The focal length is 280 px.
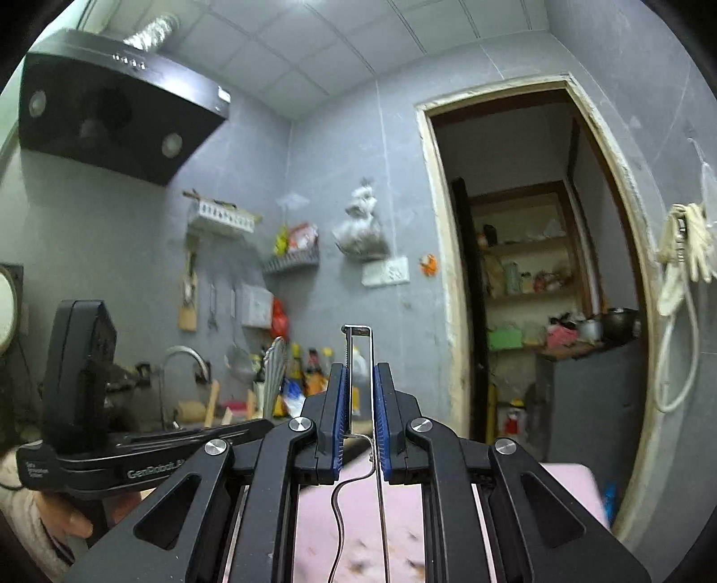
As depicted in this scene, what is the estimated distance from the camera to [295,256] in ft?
3.453

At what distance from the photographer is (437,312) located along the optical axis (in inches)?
33.29

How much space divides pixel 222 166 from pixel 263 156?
0.278 meters

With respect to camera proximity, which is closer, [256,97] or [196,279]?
[196,279]

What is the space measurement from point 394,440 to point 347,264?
993 millimetres

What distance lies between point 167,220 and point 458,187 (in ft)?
5.441

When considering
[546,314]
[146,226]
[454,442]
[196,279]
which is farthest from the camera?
[546,314]

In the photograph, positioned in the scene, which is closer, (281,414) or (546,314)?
(281,414)

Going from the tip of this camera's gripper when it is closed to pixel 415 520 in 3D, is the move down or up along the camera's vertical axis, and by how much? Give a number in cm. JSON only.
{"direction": "down", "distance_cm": 27.6}

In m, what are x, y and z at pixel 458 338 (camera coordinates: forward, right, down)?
(0.814, 0.319, 0.120)

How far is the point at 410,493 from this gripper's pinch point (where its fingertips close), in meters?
0.382

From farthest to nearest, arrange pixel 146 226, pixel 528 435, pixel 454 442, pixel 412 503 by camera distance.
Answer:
1. pixel 528 435
2. pixel 146 226
3. pixel 412 503
4. pixel 454 442

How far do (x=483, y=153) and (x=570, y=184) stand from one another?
0.722 meters

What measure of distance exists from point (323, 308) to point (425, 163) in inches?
27.08

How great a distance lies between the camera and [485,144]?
1.611 m

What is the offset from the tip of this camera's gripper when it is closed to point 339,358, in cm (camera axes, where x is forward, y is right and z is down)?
(88.9, -6.2, 18.5)

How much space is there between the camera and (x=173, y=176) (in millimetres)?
733

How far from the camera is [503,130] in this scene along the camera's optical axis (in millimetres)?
1395

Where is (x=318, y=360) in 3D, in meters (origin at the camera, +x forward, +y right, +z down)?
(1.048, -0.143, 0.234)

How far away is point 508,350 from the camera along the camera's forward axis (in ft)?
5.915

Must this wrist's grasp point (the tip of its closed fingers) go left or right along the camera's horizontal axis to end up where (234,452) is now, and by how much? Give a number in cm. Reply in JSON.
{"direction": "left", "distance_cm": 3.9}

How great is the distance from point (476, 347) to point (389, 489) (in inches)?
50.00

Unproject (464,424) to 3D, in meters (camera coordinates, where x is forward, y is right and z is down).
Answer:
(0.772, 0.350, 0.401)

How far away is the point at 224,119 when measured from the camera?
0.537m

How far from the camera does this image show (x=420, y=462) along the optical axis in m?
0.067

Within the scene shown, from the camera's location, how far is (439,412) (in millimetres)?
798

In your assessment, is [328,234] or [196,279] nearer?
[196,279]
